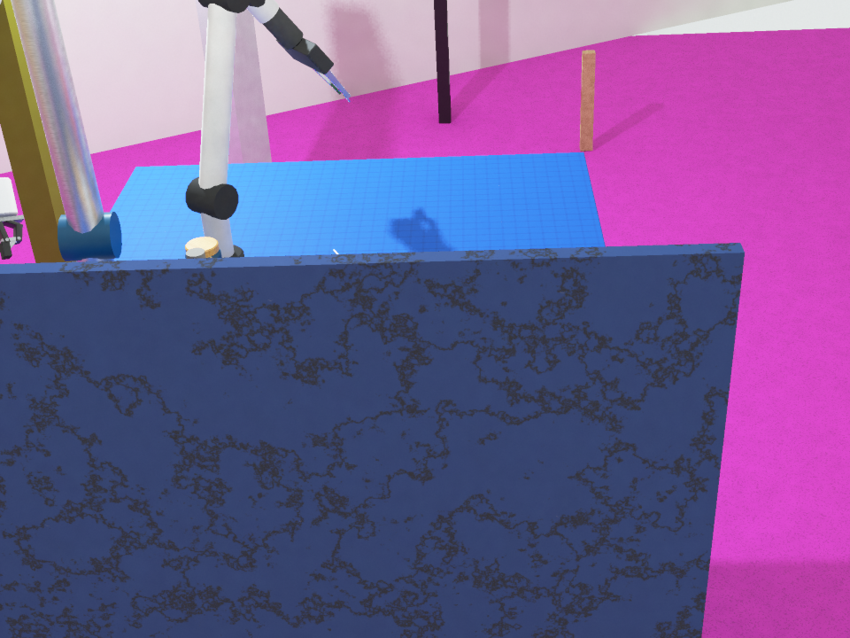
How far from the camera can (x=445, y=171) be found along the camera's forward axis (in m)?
2.480

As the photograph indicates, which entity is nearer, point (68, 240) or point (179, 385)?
point (179, 385)

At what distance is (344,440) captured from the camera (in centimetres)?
121.4

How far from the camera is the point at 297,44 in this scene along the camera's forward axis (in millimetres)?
2201

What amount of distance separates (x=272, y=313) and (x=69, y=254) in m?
0.959

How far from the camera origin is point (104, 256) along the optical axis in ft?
6.495

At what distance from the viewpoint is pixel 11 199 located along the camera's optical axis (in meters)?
1.485

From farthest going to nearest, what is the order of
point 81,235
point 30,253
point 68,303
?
point 30,253 → point 81,235 → point 68,303

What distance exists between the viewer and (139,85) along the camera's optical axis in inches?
197.58

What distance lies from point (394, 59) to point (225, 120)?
11.903 ft

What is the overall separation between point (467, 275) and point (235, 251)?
110.6cm

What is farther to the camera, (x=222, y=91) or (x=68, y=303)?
(x=222, y=91)

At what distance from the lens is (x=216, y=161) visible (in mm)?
2028

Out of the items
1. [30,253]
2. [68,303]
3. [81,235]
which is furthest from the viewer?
[30,253]

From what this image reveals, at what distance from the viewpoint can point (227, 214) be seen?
81.30 inches

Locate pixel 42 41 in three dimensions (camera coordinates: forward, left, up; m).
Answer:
(1.762, 0.586, 0.426)

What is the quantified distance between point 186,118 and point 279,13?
314.8 centimetres

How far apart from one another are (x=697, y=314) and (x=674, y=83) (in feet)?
14.996

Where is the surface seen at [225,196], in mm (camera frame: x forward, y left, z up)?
(2048, 356, 219)

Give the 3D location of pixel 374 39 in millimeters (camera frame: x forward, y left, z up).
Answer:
(5424, 240, 1319)

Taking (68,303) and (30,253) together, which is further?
(30,253)

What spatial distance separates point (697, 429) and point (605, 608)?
0.271m

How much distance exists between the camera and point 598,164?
471.7cm
